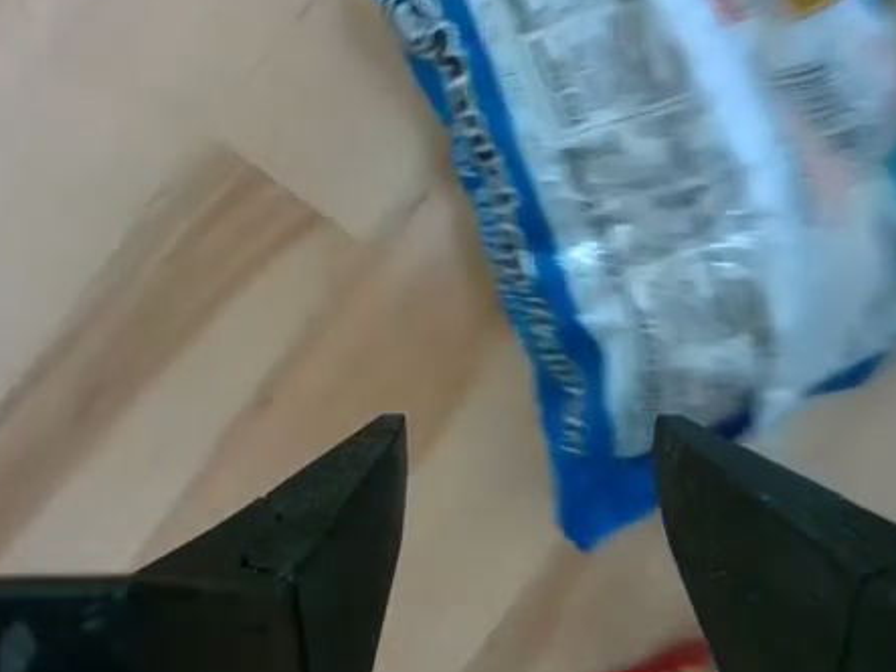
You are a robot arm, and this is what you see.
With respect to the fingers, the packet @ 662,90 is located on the right.
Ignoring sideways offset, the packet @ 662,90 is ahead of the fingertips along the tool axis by thirty-two millimetres.
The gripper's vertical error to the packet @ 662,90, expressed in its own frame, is fifty-five millimetres up.
